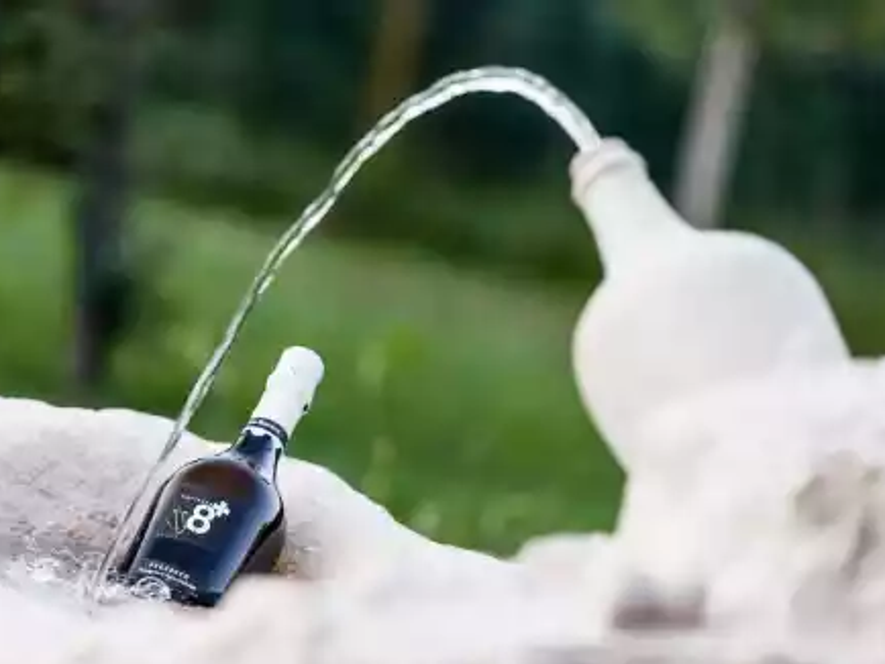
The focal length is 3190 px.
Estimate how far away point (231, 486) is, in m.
2.156
